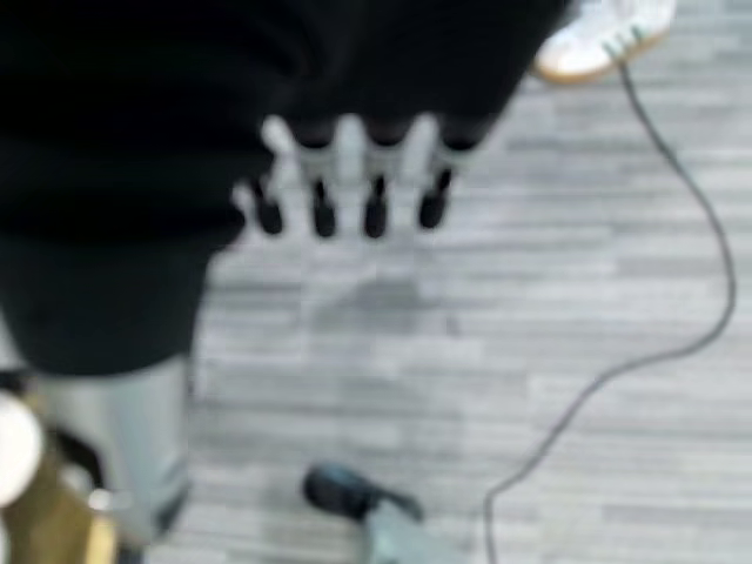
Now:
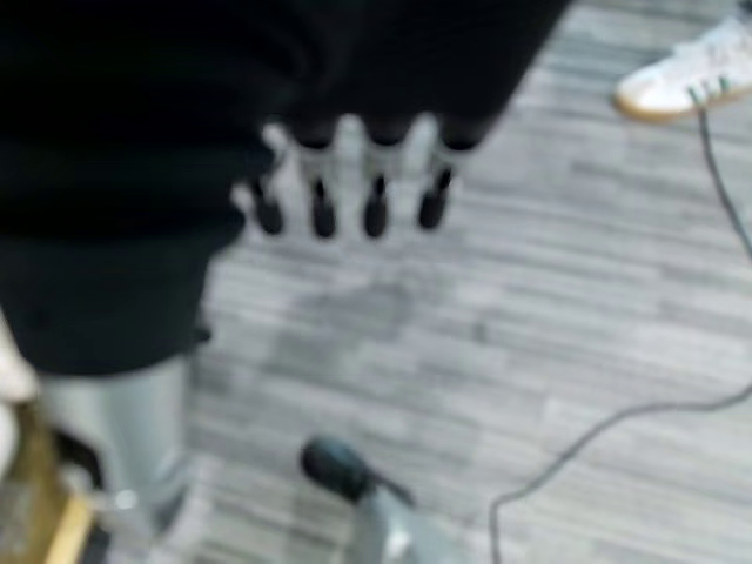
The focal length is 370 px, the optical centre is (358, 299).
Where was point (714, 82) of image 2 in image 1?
[628, 33]
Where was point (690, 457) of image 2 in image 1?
[677, 404]
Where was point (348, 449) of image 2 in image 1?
[347, 470]
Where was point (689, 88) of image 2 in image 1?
[604, 44]
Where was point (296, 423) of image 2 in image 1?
[292, 455]
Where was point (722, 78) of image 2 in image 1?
[634, 28]
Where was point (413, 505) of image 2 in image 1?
[417, 512]
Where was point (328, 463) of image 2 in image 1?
[329, 488]
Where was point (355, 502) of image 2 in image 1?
[360, 520]
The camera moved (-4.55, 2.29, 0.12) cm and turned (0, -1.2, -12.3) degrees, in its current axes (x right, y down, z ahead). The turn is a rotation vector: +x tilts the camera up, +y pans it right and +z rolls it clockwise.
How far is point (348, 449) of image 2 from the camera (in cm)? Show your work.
Same point in image 1: (347, 470)
Lens distortion: small
With the camera's turn undone = (347, 470) rotated by (0, 1.2, 12.3) degrees = (319, 464)
Parallax in x = 319 - 348 = -29 px
Pixels from centre = 319 - 358 = -39 px
Depth = (focal length · move right - pixels from centre · move ahead) / parallax = (370 · (-4.55) - (-39) · 0.12) / (-29) = (-1683.5 - (-4.68)) / (-29) = -1678.82 / (-29) = 57.9 cm
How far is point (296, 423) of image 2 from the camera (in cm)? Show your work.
Same point in image 1: (292, 455)
Lens distortion: small
With the camera's turn undone = (292, 455) rotated by (0, 1.2, 12.3) degrees = (268, 438)
Parallax in x = 268 - 296 = -28 px
Pixels from centre = 268 - 358 = -90 px
Depth = (focal length · move right - pixels from centre · move ahead) / parallax = (370 · (-4.55) - (-90) · 0.12) / (-28) = (-1683.5 - (-10.8)) / (-28) = -1672.7 / (-28) = 59.7 cm
